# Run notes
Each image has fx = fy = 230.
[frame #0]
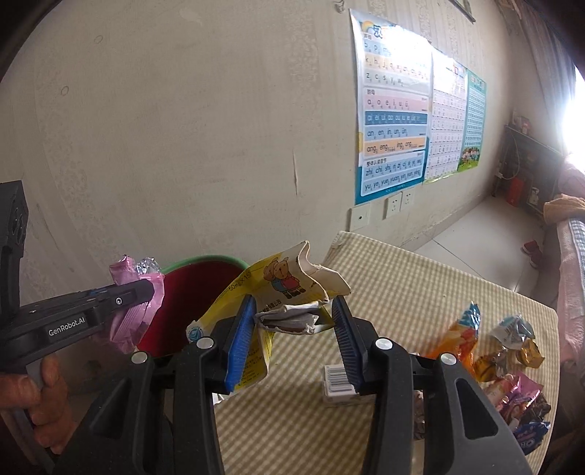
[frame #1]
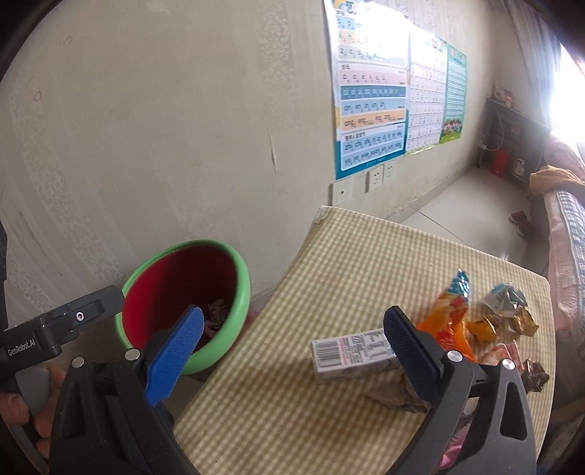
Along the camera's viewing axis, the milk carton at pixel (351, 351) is 20.5 cm out.
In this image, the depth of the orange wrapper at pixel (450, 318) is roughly 21.8 cm.
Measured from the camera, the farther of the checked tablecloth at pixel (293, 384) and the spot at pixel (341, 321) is the spot at pixel (341, 321).
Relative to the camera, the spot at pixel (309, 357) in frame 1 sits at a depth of 25.3 cm.
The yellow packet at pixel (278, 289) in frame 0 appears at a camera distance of 11.7 cm.
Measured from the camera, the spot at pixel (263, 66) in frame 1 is 35.0 cm away.
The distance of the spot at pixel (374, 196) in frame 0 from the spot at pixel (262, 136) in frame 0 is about 43.2 cm.
